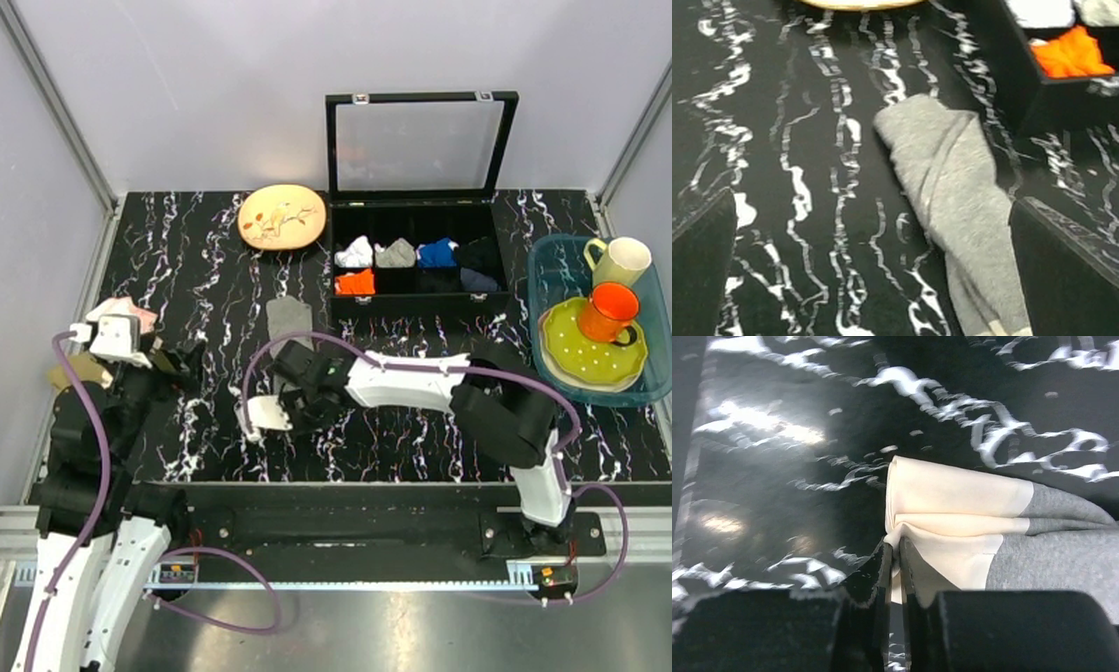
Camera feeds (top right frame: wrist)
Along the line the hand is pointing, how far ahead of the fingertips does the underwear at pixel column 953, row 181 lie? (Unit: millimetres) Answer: 184 mm.
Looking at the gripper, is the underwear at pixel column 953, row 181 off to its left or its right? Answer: Right.
